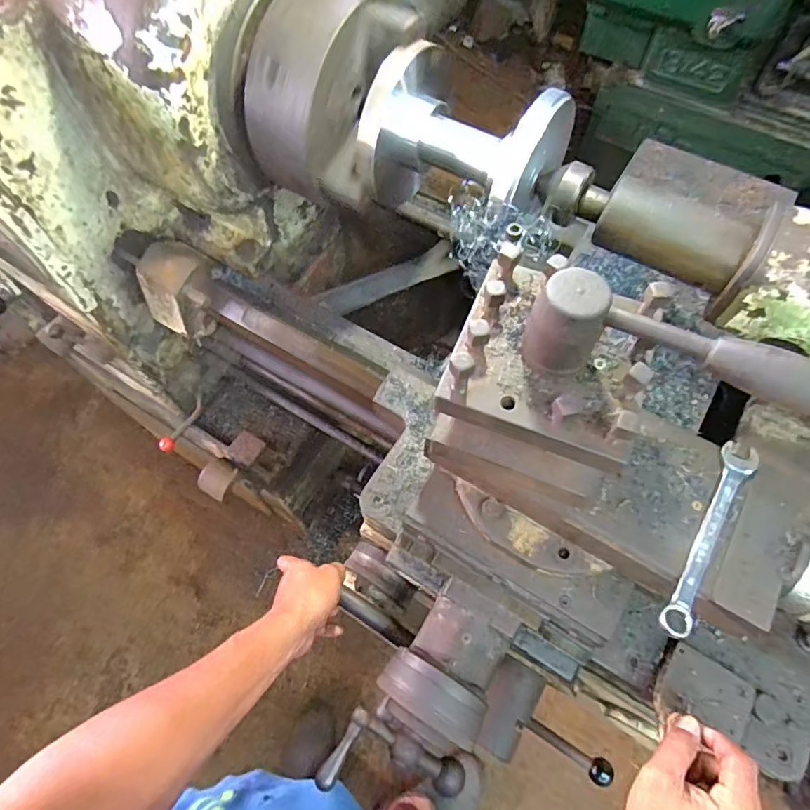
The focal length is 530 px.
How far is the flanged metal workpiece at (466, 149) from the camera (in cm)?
55.4
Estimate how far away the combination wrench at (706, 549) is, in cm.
43.0
